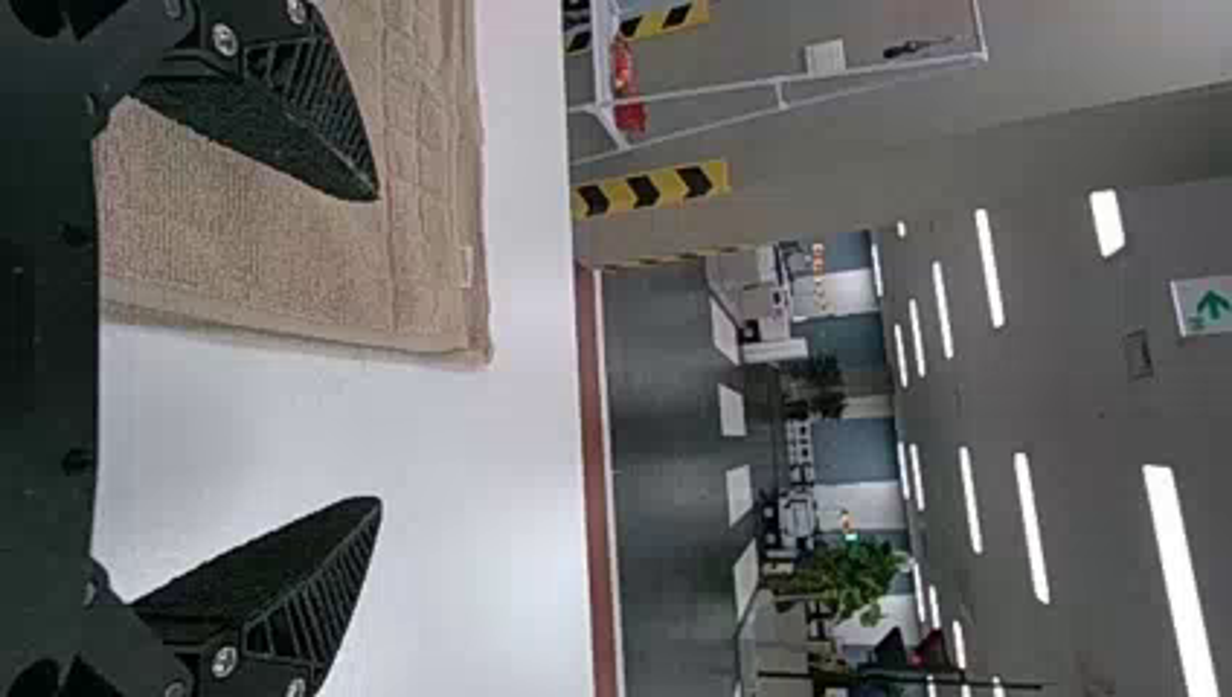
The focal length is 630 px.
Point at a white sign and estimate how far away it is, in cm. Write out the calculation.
Pixel: (1198, 294)
Edge pixels: (1201, 280), (1201, 335)
Size in pixels = 335 - 280 = 55 px
Actual size ≈ 21.9 cm
Distance = focal length × actual size / size in pixels = 630 × 21.9 / 55 = 250.9 cm
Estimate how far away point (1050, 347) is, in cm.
459.4
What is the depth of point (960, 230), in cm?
682.8
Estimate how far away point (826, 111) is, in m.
2.059
